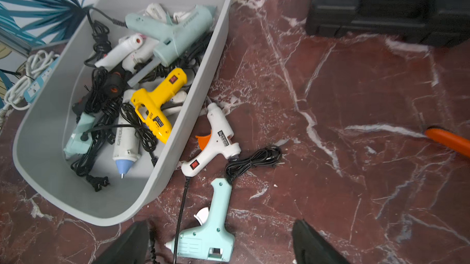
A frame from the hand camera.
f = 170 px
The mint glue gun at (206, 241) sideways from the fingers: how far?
left 0.8 inches
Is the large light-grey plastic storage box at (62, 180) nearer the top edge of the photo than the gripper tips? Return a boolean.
true
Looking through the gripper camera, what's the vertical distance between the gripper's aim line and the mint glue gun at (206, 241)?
down 6.7 inches
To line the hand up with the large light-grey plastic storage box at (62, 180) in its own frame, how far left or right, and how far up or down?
left 11.6 inches, down 5.3 inches
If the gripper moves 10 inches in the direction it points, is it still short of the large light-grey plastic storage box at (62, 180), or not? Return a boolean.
false
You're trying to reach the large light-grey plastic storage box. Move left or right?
left
